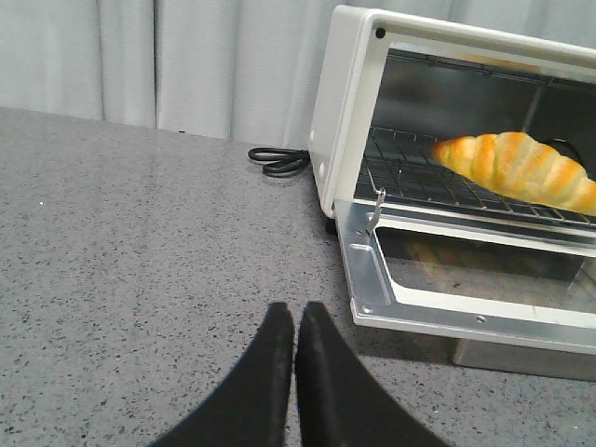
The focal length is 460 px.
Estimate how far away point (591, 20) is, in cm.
65.8
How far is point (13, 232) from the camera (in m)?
0.36
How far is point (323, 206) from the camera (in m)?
0.42
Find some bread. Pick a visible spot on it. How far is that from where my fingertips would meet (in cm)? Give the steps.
Where the fingertips would meet: pixel (296, 335), depth ~ 11.6 cm
Bread: pixel (516, 167), depth ~ 38.5 cm
Ahead = object depth - fingertip depth = 38.5 - 11.6 = 26.9 cm
Right of the fingertips ~ 18.2 cm
Down from the fingertips ~ -6.5 cm
Distance = sqrt(ahead**2 + right**2 + down**2) = sqrt(26.9**2 + 18.2**2 + (-6.5)**2) = 33.1 cm
